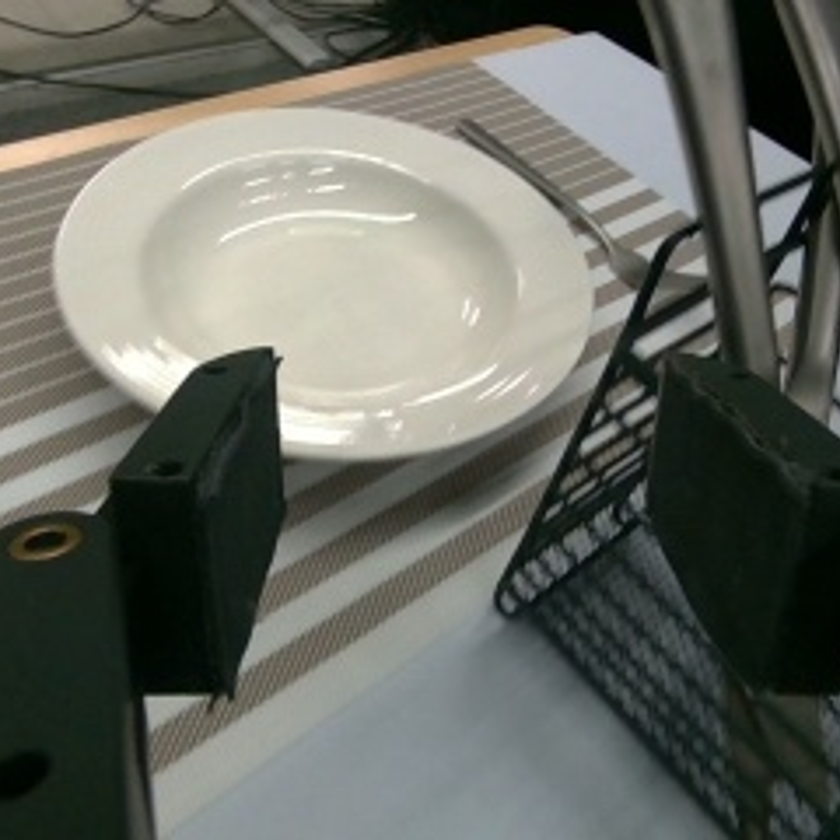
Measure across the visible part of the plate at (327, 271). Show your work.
Actual size ≈ 20.5 cm
Edges: (54, 285), (593, 285)
Size in pixels = 593 - 54 = 539 px
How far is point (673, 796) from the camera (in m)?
0.222
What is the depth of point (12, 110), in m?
1.486
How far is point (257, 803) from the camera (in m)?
0.205
